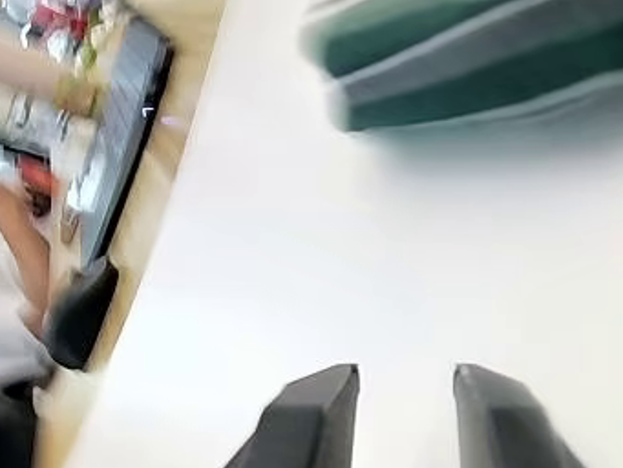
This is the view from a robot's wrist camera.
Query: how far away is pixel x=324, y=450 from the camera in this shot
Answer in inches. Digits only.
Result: 2.6
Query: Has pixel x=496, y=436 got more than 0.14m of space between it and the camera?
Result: no
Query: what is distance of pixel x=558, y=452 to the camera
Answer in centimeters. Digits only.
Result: 6.3
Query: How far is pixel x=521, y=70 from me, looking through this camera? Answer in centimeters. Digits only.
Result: 11.7
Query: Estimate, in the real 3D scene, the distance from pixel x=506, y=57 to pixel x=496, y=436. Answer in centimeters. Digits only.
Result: 8.4
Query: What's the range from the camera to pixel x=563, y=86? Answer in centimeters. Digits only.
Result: 11.3
